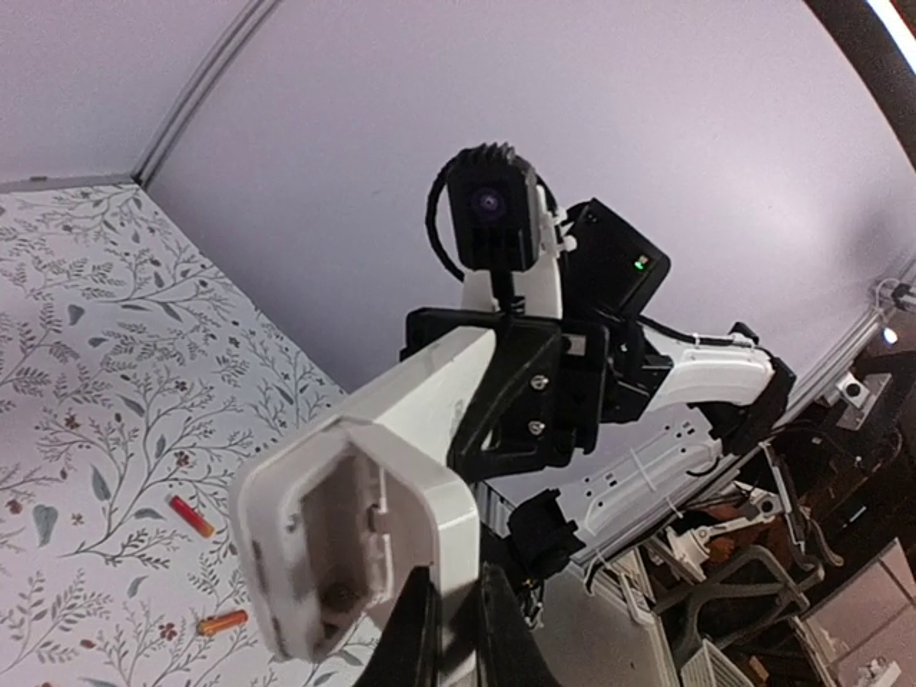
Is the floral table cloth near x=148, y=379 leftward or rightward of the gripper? left
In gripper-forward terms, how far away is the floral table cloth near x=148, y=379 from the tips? roughly 29.1 centimetres
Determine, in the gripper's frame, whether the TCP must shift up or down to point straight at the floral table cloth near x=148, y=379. down
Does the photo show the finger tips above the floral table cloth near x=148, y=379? no
